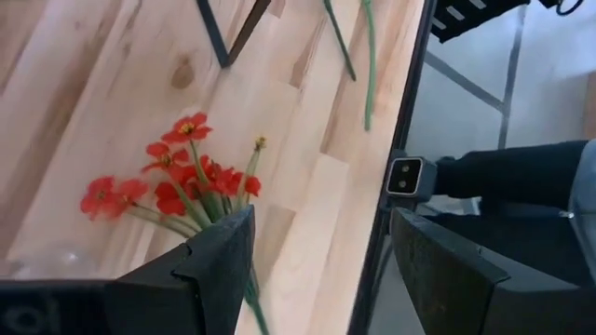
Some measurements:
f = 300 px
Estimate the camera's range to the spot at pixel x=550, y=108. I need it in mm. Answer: 2173 mm
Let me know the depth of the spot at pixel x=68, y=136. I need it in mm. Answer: 236 mm
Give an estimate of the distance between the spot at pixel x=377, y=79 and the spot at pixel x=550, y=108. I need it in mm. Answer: 2519 mm
